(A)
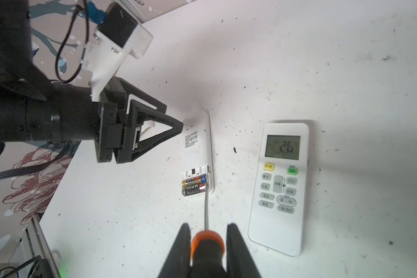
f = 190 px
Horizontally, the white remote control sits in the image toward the right.
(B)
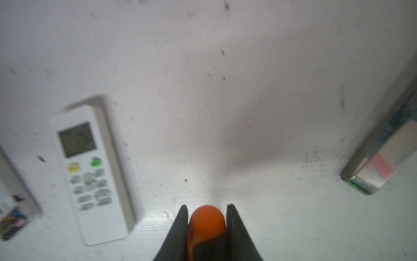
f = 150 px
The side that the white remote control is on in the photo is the left.
